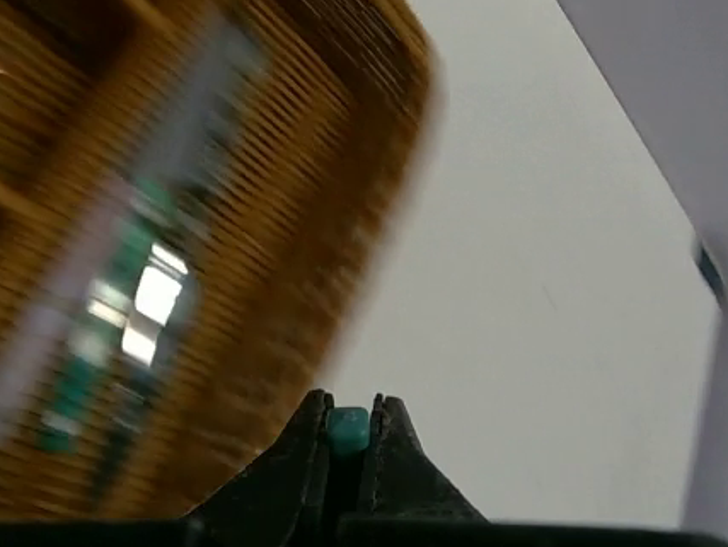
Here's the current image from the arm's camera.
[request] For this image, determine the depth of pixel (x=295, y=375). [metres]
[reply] roughly 0.281 m
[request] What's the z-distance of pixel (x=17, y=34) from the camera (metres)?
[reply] roughly 0.263 m
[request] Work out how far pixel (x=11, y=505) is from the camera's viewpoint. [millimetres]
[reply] roughly 249 mm
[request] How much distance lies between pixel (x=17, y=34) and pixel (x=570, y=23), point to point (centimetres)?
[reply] roughly 45.1 cm
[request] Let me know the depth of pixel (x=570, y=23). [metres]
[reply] roughly 0.574 m
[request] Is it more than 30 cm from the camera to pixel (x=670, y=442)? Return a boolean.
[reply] true
